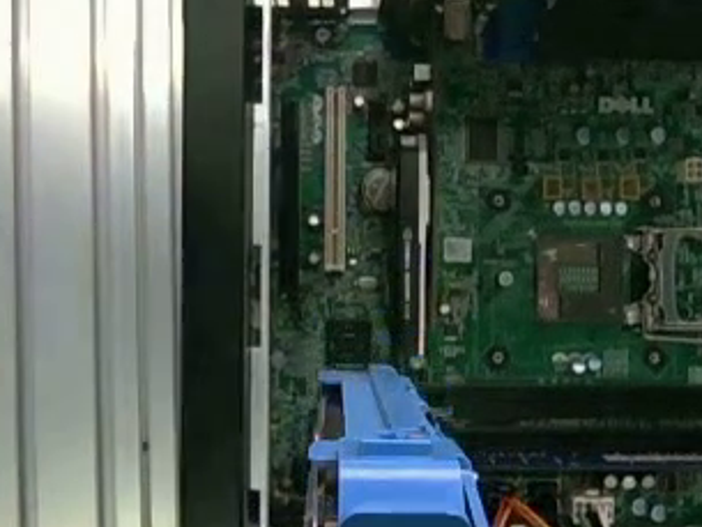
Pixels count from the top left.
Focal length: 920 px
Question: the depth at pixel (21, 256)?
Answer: 45.4 cm

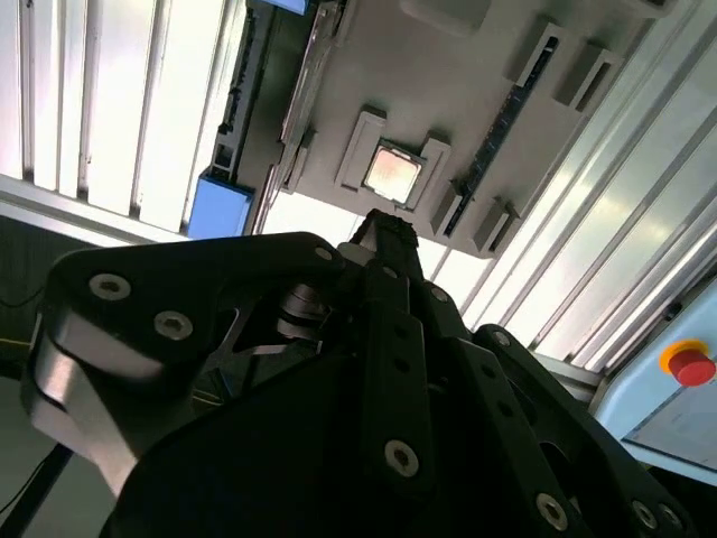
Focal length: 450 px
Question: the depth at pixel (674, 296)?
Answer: 37.2 cm

